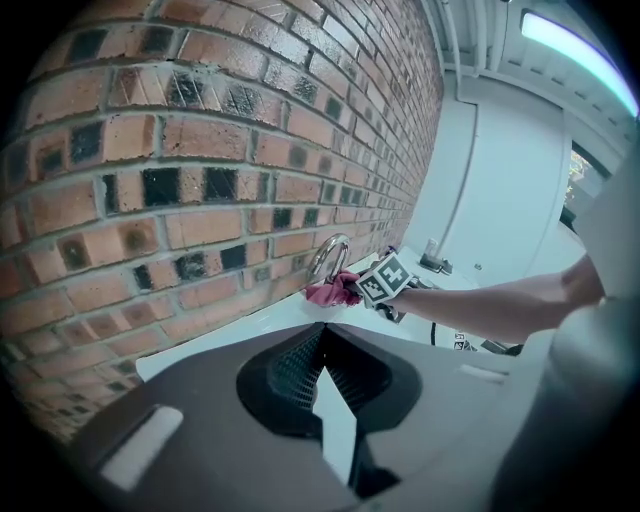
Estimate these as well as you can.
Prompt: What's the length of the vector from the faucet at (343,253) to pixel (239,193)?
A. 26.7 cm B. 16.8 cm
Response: A. 26.7 cm

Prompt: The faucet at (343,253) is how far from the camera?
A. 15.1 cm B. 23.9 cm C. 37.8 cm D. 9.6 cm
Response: C. 37.8 cm

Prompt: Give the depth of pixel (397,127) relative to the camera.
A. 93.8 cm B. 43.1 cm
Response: B. 43.1 cm

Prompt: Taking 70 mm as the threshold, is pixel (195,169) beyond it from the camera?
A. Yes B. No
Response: A. Yes

